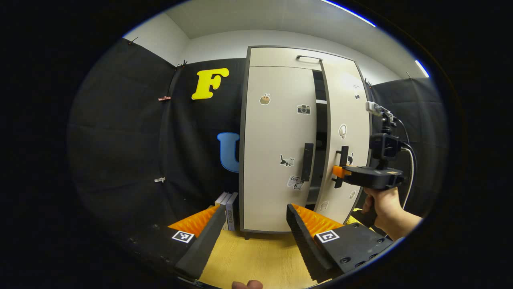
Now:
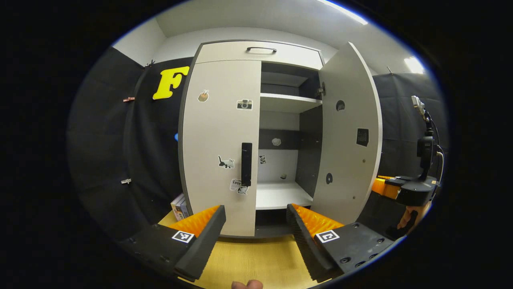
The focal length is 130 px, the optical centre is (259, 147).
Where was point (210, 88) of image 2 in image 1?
[269, 91]
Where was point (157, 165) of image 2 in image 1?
[196, 164]
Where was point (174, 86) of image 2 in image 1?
[214, 87]
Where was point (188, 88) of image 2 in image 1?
[247, 91]
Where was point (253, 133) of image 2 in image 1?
[311, 135]
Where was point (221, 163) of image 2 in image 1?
[282, 161]
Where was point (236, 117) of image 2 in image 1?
[296, 120]
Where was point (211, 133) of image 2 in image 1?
[274, 134]
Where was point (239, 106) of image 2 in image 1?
[299, 110]
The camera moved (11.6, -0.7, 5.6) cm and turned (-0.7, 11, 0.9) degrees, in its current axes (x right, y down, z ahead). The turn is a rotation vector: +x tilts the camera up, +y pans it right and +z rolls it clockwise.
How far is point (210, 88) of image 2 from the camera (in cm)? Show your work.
Same point in image 1: (269, 91)
Lens distortion: too large to triangulate
Depth by eye ≈ 36.8 cm
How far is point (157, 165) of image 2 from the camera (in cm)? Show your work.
Same point in image 1: (196, 164)
Lens distortion: too large to triangulate
Depth by eye ≈ 72.3 cm
